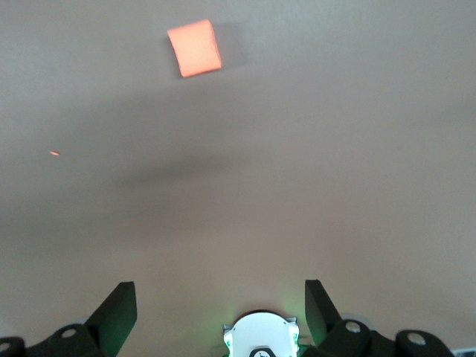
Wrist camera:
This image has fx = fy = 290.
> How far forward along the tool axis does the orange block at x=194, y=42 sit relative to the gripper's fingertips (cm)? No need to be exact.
about 29cm
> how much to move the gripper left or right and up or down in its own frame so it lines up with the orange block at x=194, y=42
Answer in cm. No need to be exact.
5cm left and 23cm up
